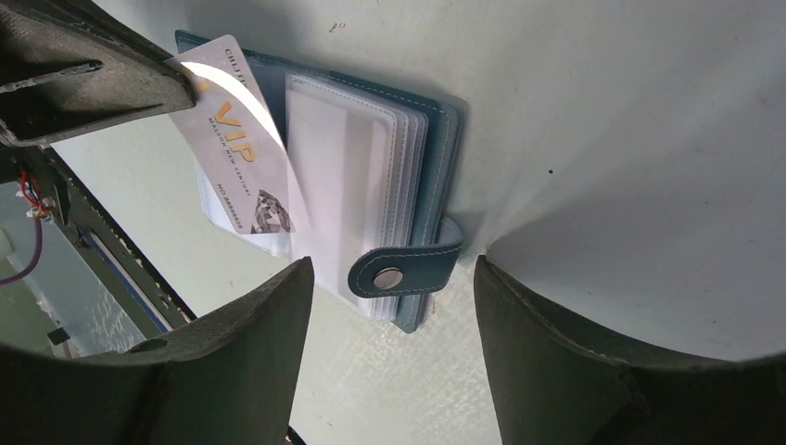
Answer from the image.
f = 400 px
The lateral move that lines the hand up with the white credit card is 7 centimeters left.
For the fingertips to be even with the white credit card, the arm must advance 6 centimeters.
